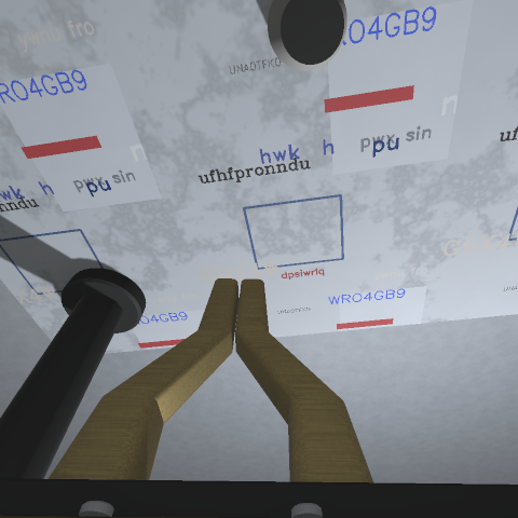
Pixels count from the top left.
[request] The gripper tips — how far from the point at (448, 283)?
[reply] Around 34.8 cm.
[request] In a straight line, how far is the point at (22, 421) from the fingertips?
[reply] Around 25.3 cm.
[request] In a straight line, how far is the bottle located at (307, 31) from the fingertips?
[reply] Around 12.9 cm.
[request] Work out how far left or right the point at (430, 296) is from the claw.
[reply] Right: 19.9 cm.
